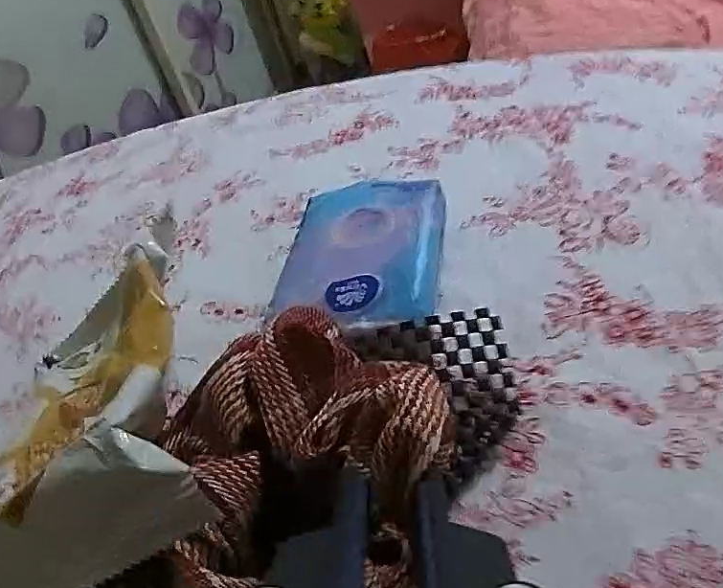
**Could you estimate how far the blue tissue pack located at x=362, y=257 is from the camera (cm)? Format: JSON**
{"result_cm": 19.3}

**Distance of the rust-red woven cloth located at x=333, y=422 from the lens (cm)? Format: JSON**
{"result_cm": 12.8}

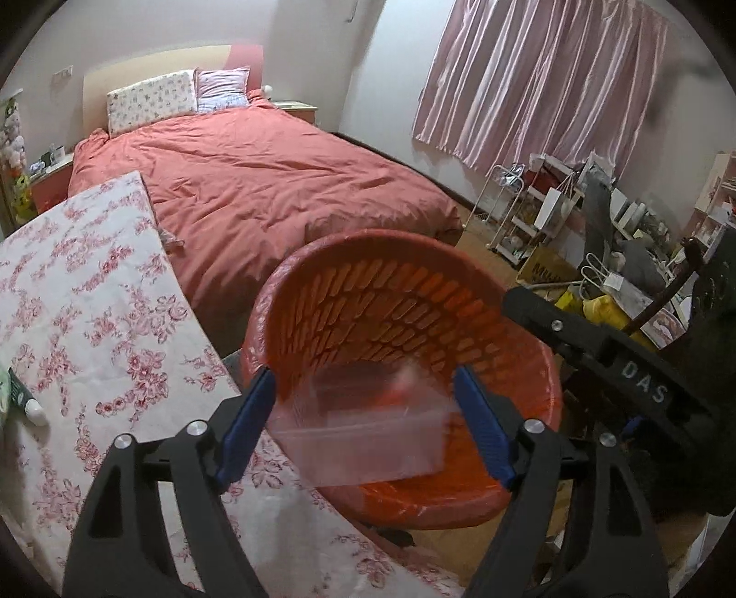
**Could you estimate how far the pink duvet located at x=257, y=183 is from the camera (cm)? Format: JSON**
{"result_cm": 81.1}

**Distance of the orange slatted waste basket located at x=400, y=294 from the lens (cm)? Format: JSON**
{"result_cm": 34.3}

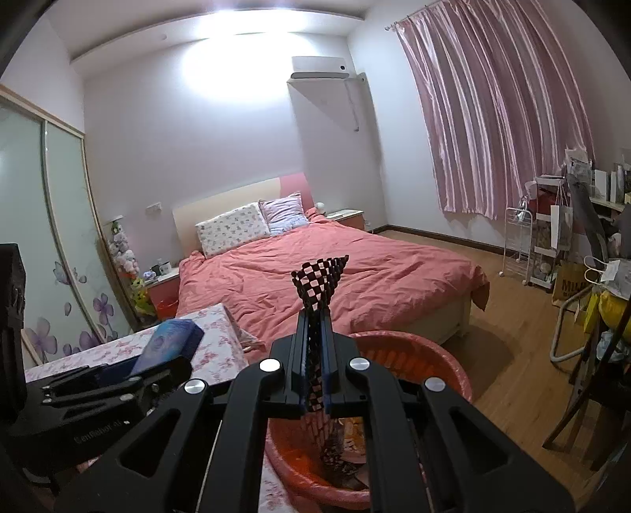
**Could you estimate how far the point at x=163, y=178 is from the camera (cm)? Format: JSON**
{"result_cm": 201.9}

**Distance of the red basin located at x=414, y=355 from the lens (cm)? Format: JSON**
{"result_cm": 33.4}

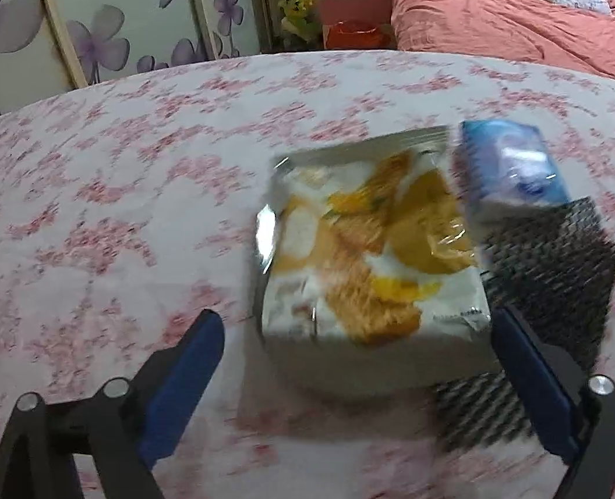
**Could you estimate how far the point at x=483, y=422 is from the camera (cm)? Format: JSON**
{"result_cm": 11.5}

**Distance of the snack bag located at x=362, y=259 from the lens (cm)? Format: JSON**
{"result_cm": 12.7}

